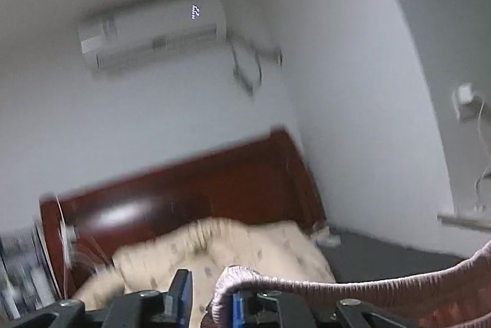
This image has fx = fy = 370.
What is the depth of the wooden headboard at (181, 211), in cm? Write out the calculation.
Real span ≈ 146.7 cm
Edge pixels: (47, 250), (310, 174)
Span in the image = √((310 − 47)² + (250 − 174)²) = 274 px
Depth = focal length × real span ÷ span in the image = 370 × 146.7 ÷ 274 = 198.1 cm
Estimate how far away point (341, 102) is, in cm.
150.9
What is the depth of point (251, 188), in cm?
194.8
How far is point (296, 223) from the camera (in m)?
1.926
